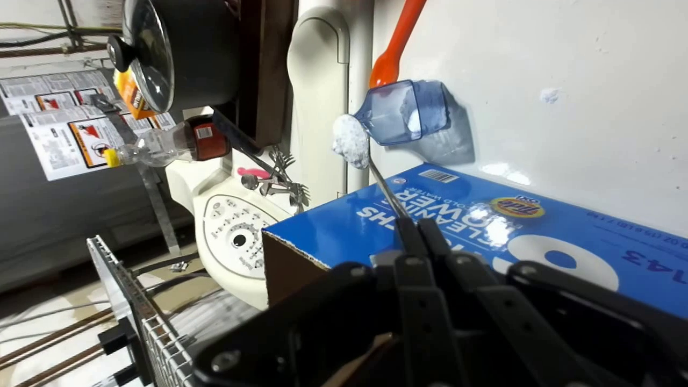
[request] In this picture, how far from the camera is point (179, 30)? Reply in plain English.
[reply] The range from the camera to point (179, 30) is 0.555 meters.
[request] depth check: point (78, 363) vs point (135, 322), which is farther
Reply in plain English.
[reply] Looking at point (78, 363) and point (135, 322), the one further back is point (78, 363).
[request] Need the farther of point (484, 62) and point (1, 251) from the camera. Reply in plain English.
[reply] Of point (484, 62) and point (1, 251), the one with the larger depth is point (1, 251).
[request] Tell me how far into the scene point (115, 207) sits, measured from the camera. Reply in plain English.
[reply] From where the picture was taken, point (115, 207) is about 1.159 meters away.
